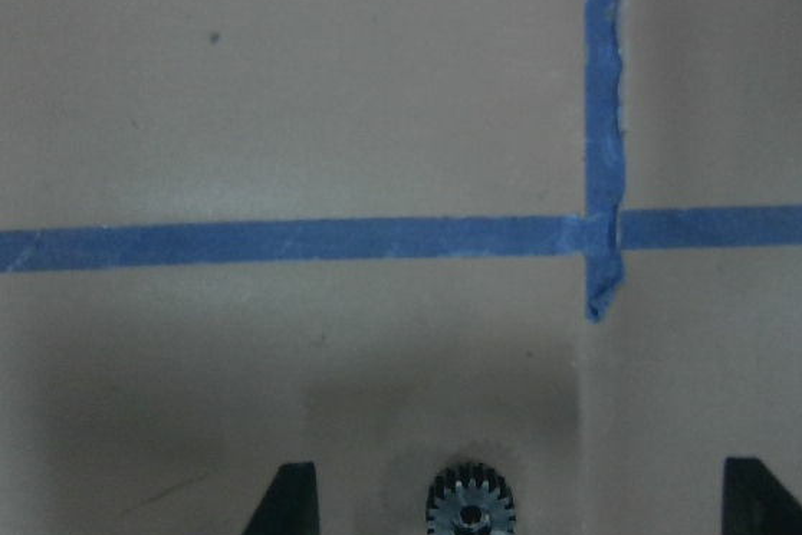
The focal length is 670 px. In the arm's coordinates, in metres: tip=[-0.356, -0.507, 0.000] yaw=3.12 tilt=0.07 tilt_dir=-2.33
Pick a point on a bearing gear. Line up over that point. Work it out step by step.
Bearing gear: at (470, 517)
Spot straight below the gripper: (511, 460)
Offset right in the image ≈ -0.011 m
Offset up in the image ≈ -0.011 m
Image right, in the arm's axes = (cos(yaw), sin(yaw)) = (cos(3.12), sin(3.12)) = (-1.000, 0.022)
Image up, in the arm's axes = (-sin(yaw), cos(yaw)) = (-0.022, -1.000)
Move = offset right × image right + offset up × image up = -0.011 × (-1.000, 0.022) + (-0.011) × (-0.022, -1.000) = (0.011, 0.011) m
Goal = tip + move = (-0.356, -0.507) + (0.011, 0.011) = (-0.345, -0.496) m
Distance to move = √(0.011² + 0.011²) = 0.016 m
Lined up before moving (within 0.02 m)? 0.016 < 0.02, so yes
